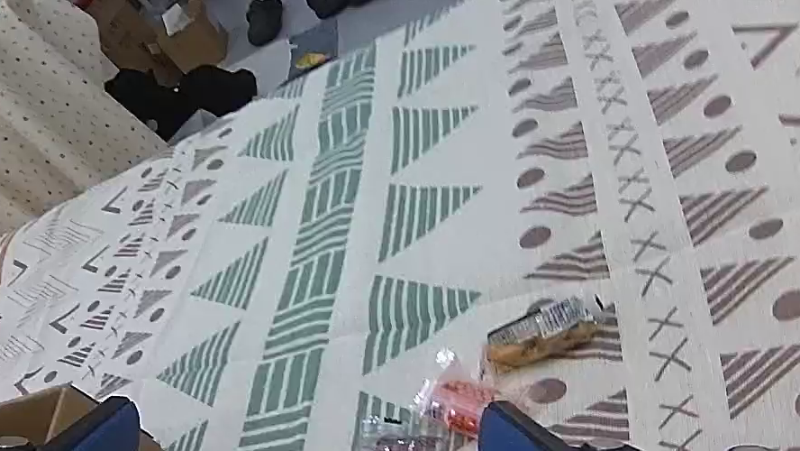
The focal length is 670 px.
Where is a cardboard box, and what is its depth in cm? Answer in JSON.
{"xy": [201, 44], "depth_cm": 213.6}
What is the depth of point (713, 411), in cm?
23.0
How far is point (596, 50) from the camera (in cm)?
40.9
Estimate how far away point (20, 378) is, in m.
0.617
